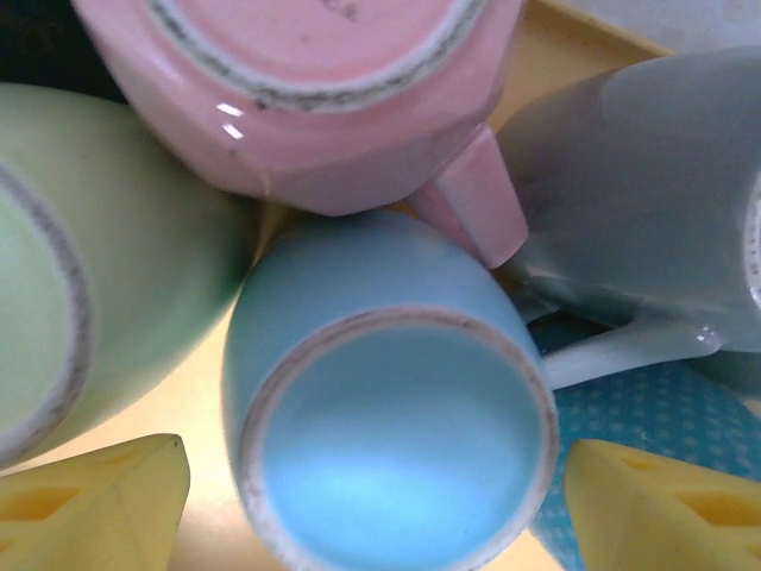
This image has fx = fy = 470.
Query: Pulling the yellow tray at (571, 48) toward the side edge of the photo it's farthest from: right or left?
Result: left
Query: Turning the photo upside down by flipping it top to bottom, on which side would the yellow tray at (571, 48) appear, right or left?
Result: right
